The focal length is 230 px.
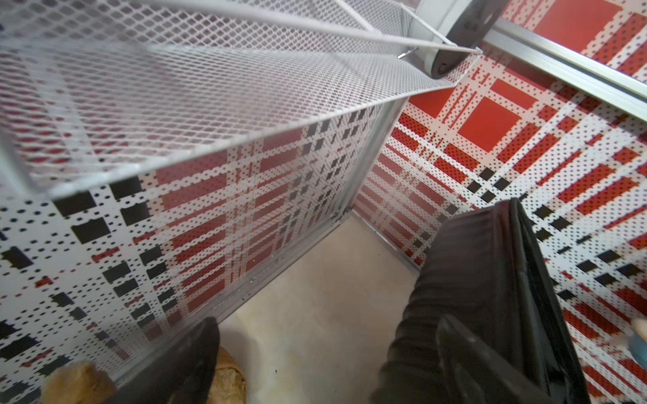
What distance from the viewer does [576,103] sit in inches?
12.98

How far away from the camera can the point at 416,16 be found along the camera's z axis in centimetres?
25.3

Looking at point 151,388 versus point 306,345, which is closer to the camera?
point 151,388

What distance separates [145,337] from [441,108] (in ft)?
2.049

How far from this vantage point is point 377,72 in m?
0.227

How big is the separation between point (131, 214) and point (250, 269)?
1.021ft

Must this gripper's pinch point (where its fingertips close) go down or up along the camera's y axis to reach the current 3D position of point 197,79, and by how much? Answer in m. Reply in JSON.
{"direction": "up", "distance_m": 0.107}

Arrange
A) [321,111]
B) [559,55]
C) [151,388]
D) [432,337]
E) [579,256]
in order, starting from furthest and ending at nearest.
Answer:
[579,256] > [559,55] > [432,337] > [321,111] > [151,388]

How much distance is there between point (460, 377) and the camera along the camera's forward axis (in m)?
0.081

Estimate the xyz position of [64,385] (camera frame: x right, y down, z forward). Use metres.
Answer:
(-0.246, 0.164, 0.213)

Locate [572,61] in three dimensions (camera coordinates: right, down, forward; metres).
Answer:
(0.323, -0.170, 0.297)

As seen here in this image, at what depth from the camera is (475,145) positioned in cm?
43.2

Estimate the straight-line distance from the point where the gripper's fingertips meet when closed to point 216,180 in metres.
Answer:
0.219

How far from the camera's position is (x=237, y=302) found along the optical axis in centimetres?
41.1

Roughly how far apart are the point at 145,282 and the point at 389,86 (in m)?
0.344

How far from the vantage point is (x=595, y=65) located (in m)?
0.287

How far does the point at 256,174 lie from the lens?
0.306 meters

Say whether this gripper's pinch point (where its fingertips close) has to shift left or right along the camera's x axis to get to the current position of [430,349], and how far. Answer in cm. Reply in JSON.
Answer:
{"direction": "right", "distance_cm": 9.7}

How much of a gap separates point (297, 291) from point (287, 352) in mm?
100

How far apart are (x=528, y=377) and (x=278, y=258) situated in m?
0.436

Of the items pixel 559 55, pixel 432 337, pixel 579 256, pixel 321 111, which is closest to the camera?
pixel 321 111

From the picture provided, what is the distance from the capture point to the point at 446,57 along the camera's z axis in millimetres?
279

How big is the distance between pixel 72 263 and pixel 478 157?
1.903 ft

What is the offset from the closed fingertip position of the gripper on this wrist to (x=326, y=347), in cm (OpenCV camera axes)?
(0.0, 19.2, 30.3)

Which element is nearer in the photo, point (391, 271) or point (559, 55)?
point (559, 55)

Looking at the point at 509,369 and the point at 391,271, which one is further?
the point at 391,271

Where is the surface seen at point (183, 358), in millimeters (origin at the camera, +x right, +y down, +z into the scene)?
(-46, 49, 74)
